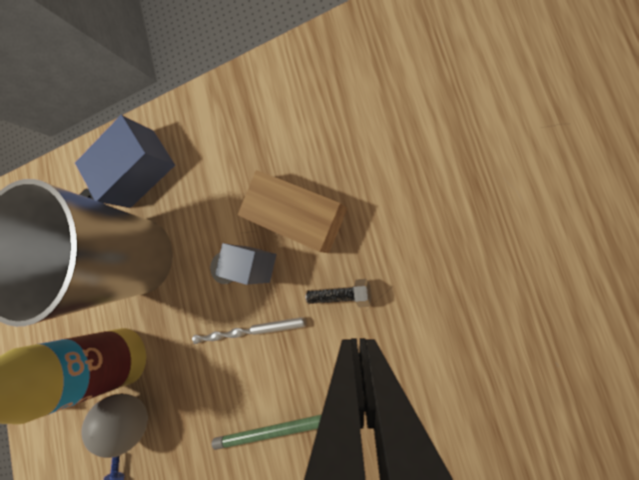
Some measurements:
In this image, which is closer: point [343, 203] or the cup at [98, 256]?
the cup at [98, 256]

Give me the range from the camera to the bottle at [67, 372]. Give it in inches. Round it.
9 in

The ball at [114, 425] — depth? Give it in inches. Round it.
10 in

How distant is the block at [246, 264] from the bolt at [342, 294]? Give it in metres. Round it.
0.07 m

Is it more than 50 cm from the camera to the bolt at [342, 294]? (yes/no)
no

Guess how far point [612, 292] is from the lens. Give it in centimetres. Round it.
20 cm

